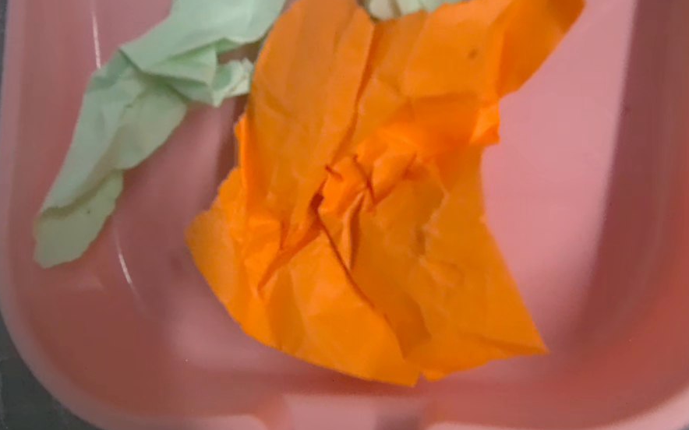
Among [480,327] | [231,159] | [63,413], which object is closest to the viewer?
[480,327]

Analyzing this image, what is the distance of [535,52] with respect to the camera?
102 mm

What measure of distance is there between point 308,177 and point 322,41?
0.025m

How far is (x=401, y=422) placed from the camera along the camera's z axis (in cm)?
8.8

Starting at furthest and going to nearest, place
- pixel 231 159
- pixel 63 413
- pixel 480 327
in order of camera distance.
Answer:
pixel 63 413, pixel 231 159, pixel 480 327

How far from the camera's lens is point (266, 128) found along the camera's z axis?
102mm

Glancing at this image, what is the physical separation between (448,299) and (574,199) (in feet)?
0.127

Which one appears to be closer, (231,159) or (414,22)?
(414,22)

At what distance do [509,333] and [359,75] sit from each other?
0.053m

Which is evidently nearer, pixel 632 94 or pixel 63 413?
pixel 632 94

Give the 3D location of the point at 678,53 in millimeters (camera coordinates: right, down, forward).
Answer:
(68, -30, 105)

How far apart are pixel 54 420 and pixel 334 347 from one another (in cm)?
9.6

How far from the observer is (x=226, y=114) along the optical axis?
120mm

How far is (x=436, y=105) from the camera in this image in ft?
0.321

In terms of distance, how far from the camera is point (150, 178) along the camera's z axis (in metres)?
0.123

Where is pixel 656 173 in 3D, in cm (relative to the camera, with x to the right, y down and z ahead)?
(6.5, -0.8, 10.8)

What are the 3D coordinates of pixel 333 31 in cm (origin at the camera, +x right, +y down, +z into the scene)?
(-0.2, -3.3, 10.1)

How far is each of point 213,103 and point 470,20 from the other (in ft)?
0.183

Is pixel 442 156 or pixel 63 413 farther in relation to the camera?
pixel 63 413

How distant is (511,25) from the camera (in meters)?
0.100

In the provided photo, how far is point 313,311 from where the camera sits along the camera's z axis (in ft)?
0.327

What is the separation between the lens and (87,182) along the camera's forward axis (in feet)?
0.366

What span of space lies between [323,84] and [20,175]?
60mm
